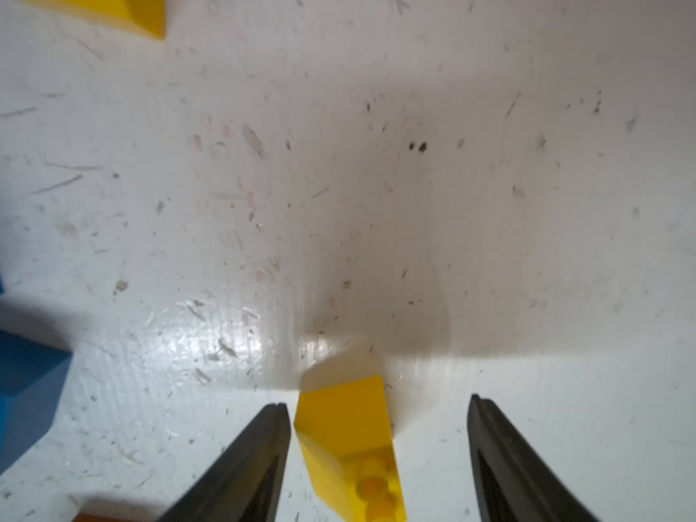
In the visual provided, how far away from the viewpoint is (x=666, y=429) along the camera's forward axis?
133 mm

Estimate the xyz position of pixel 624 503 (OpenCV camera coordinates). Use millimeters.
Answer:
(147, 121, 145)

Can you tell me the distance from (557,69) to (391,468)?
12.8 cm

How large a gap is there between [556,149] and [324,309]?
0.317 feet

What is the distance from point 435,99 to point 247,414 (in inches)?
4.86

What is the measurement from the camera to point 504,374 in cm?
11.9

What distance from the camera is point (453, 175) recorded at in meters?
0.095

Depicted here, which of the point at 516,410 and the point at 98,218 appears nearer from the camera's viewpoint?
the point at 98,218

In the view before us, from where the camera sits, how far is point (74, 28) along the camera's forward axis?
0.261 ft

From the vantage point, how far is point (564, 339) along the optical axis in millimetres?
116

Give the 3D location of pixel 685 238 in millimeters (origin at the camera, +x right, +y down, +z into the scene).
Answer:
(138, -9, 107)

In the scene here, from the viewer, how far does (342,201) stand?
96 mm

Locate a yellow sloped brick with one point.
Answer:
(348,433)

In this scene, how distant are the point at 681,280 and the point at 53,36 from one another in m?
0.226

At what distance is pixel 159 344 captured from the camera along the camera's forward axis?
0.345ft

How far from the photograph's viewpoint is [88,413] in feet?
0.361

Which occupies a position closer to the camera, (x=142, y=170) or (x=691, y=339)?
(x=142, y=170)
